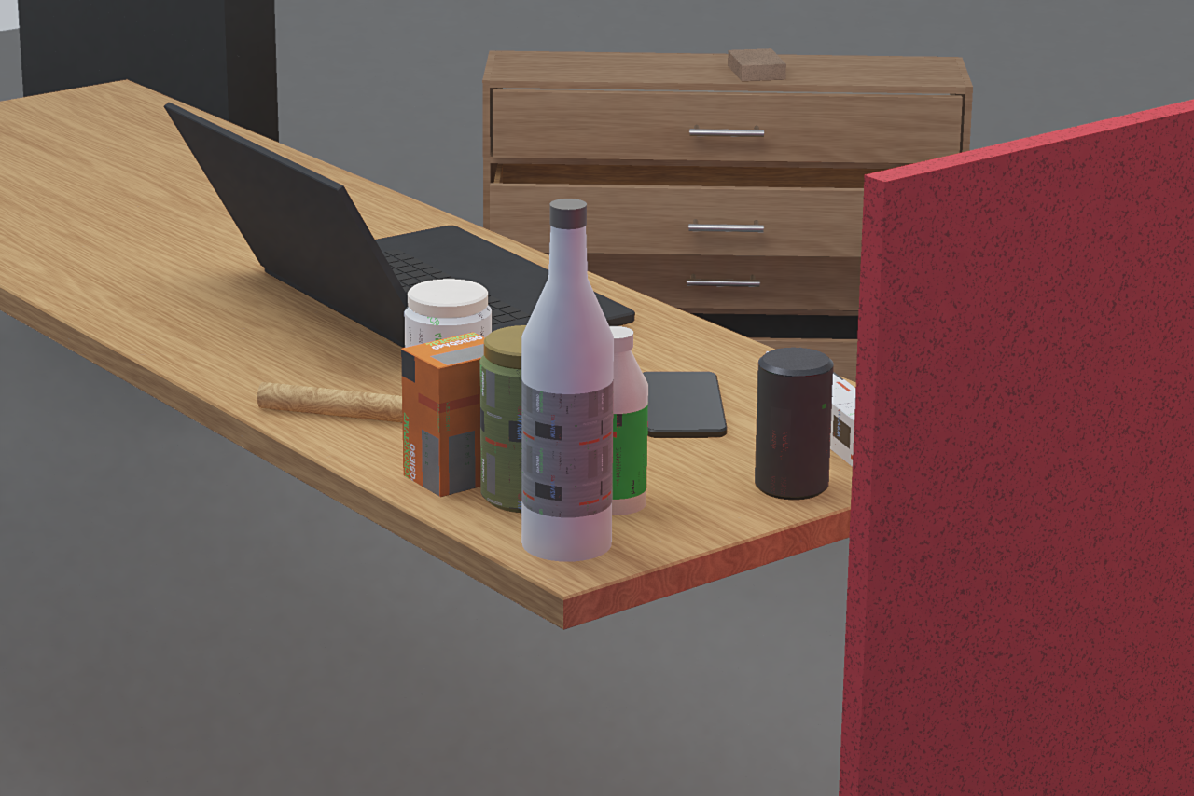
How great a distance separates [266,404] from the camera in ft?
9.149

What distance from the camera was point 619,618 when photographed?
4.065 m

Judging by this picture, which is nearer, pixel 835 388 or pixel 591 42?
pixel 835 388

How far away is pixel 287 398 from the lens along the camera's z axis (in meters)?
2.781

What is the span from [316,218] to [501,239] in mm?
434

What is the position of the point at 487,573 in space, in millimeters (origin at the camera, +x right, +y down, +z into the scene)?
(-92, 148, 2492)

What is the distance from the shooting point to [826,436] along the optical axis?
2594 mm

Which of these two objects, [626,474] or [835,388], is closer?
[626,474]

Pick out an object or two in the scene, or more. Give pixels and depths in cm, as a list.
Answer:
- bottle (567, 404): 242.6 cm
- can (793, 423): 257.5 cm

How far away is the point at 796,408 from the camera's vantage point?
2.569 metres

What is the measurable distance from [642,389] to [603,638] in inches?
59.04

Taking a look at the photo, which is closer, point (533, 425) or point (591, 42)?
point (533, 425)

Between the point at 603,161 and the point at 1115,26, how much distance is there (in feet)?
10.318

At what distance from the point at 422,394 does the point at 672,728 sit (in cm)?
126.6

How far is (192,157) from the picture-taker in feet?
11.778

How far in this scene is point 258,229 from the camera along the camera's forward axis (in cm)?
309.2

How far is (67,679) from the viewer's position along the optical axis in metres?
3.875

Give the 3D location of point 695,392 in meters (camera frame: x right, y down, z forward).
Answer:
(0.094, -0.005, 2.828)
